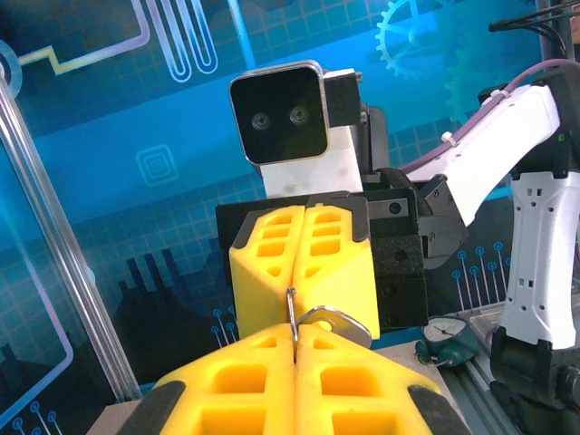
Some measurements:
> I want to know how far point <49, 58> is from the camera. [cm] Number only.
67.3
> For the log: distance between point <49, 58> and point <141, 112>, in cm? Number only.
20.1
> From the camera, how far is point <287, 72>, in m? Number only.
0.156
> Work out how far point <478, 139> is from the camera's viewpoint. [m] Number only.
0.323
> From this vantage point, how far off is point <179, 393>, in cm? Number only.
6.0
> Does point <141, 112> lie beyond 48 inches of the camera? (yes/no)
no
